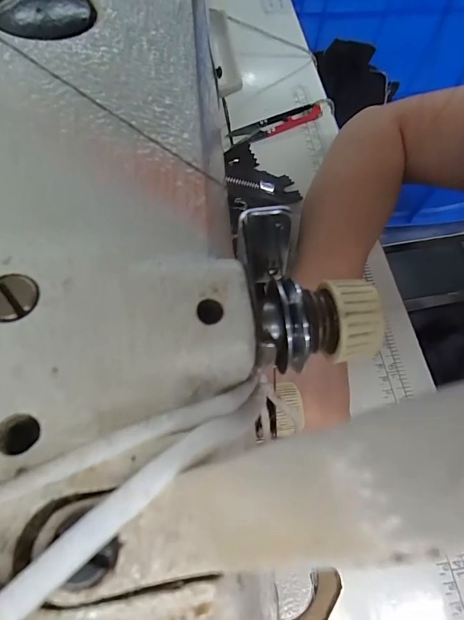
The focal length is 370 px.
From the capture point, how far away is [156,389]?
0.291 feet

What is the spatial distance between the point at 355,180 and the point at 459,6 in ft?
2.236

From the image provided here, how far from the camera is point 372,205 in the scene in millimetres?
285

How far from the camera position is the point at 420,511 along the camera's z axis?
0.240 metres

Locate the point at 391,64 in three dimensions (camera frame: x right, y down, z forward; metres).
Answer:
(0.286, -0.438, 0.663)

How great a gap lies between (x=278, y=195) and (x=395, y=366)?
16.8 cm

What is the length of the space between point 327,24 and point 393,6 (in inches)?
4.70

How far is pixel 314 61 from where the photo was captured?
0.436m

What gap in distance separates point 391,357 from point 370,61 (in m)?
0.589

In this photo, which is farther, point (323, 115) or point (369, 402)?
point (323, 115)

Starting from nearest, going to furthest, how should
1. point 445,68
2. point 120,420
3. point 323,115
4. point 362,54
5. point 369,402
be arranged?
point 120,420 → point 369,402 → point 323,115 → point 362,54 → point 445,68

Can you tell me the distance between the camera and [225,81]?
0.301 meters

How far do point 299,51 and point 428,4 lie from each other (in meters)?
0.424

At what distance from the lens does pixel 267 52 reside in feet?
1.406

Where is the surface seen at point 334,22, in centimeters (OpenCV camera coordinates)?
(18.1, -50.4, 65.3)

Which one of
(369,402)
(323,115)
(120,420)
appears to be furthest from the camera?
(323,115)

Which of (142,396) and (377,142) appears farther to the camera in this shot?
(377,142)

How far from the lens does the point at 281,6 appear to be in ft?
1.649

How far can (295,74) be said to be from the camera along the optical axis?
0.455 metres

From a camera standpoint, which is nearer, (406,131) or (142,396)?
(142,396)

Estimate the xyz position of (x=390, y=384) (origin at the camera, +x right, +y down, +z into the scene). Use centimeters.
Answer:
(11.7, 5.5, 27.5)

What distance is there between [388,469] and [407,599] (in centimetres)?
7.2

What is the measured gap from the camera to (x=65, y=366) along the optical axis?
93 mm
